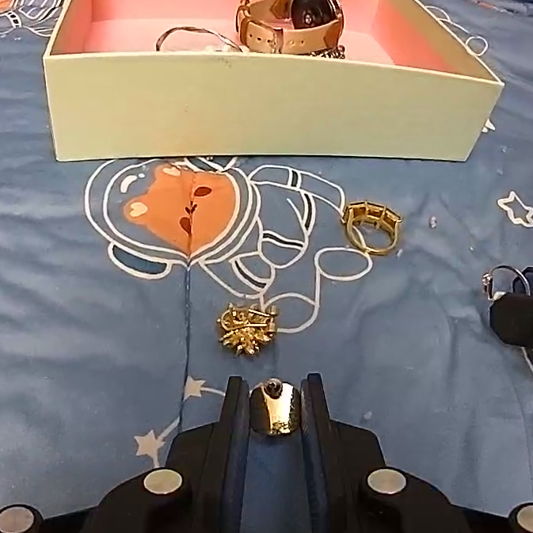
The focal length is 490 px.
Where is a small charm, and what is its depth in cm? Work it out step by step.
Location: (249, 329)
Opposite edges: (219, 329), (276, 332)
Size in the image = sqrt((276 - 219)^2 + (332 - 329)^2) = 57 px
Actual size: about 1.7 cm
Depth = focal length * actual size / size in the image = 490 * 1.7 / 57 = 14.6 cm
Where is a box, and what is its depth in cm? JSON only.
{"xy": [408, 89], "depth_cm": 19.4}
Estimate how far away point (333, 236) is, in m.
0.184
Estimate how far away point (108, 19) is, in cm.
27.3
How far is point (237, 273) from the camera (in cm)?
16.4
